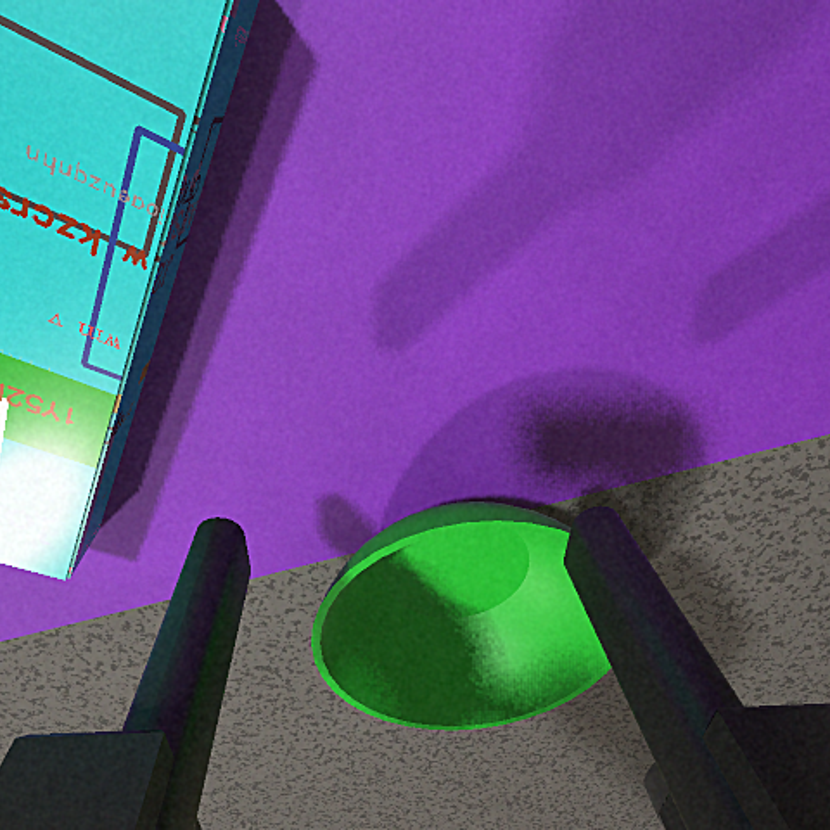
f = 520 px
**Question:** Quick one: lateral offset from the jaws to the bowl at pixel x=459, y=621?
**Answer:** 29mm right

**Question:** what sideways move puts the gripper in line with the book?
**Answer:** 93mm left

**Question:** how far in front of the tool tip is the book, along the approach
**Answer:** 26mm

